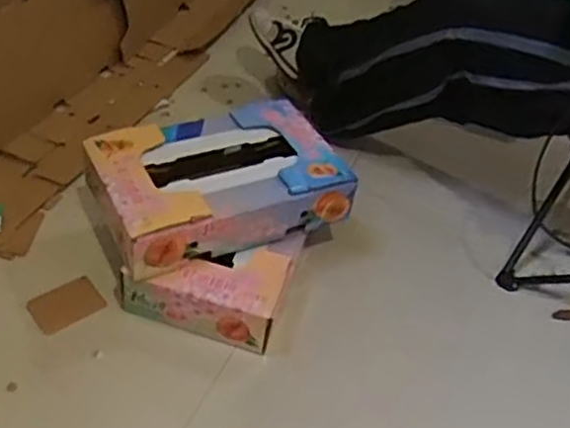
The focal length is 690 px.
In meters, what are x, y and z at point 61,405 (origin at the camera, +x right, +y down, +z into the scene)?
(-0.335, 0.288, 1.016)

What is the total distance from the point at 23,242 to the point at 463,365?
81.1cm

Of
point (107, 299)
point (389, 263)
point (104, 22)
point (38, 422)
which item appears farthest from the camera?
point (104, 22)

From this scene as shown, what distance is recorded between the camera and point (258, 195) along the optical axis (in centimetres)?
108.9

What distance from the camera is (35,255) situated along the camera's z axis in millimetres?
1195

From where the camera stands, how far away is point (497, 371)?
1237mm

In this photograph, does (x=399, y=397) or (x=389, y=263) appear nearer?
(x=399, y=397)

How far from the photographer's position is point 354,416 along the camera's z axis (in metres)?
1.16

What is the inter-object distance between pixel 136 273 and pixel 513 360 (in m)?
0.68

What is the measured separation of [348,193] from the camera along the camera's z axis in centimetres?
118.4

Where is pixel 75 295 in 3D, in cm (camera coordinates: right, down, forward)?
(-35.5, 13.8, 114.9)

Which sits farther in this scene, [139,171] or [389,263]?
[389,263]

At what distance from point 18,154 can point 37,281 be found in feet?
1.10

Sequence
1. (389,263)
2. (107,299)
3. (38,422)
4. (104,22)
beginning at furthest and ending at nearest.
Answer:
(104,22)
(389,263)
(107,299)
(38,422)

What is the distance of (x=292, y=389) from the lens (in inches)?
44.45

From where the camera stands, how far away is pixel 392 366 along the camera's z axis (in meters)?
1.23

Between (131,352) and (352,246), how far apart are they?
0.47m

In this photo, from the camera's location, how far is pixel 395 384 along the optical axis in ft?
3.98

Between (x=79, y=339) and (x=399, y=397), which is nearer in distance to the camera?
(x=79, y=339)

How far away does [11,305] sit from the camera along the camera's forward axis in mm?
1114

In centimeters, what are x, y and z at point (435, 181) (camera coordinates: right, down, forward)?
(31.7, -6.9, 148.3)

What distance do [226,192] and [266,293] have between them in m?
0.17

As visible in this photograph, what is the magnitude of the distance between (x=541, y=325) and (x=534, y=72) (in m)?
0.45
